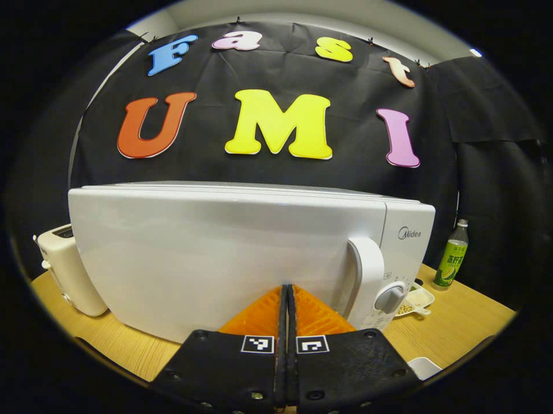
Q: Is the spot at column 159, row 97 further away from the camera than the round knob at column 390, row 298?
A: Yes
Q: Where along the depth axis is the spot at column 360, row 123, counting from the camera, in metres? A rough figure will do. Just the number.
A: 0.54
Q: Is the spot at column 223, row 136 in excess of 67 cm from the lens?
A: No
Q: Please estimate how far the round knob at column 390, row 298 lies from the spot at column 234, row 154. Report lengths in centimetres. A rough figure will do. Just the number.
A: 53
